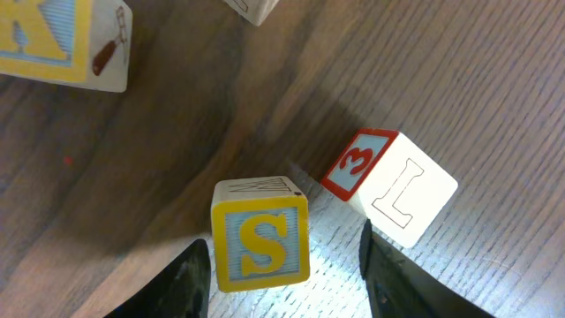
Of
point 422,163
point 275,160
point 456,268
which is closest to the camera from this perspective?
point 422,163

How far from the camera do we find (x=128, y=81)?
0.104 m

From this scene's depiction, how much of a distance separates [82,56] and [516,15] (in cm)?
17.1

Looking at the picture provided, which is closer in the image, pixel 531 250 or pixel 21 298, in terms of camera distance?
pixel 21 298

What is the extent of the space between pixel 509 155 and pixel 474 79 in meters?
0.042

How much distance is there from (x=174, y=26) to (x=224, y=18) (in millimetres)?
19

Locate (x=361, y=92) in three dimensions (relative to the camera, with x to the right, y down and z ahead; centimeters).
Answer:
(3.4, -2.7, 11.9)

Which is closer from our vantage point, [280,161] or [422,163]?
[422,163]

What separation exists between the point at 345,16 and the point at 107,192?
0.378 feet

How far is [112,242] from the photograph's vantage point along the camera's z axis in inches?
4.32

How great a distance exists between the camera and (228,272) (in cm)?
8.7

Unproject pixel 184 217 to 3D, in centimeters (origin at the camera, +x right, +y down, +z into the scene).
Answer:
(-3.8, 2.4, 11.3)

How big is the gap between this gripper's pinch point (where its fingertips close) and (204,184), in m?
0.042

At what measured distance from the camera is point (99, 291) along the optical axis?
0.111 meters

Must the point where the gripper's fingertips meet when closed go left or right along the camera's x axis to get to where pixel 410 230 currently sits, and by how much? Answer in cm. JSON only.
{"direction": "right", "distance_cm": 4.4}

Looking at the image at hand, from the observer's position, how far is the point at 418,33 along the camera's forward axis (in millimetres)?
120

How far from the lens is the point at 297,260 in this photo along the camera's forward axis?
9.0 centimetres

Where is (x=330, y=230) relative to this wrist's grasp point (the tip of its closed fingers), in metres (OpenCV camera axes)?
(0.022, -0.003, 0.030)

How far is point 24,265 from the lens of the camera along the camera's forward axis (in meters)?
0.106

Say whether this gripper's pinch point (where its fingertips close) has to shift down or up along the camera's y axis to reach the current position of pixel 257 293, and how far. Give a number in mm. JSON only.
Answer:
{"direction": "down", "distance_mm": 24}

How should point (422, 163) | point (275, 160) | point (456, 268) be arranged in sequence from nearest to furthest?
point (422, 163) < point (275, 160) < point (456, 268)

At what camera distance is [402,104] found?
0.404 ft

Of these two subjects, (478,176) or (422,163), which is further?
(478,176)

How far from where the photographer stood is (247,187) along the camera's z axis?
10.0cm

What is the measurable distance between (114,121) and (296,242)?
79mm

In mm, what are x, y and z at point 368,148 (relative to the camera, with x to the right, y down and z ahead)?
(32, -3, 103)

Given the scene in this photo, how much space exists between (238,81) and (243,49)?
1.2cm
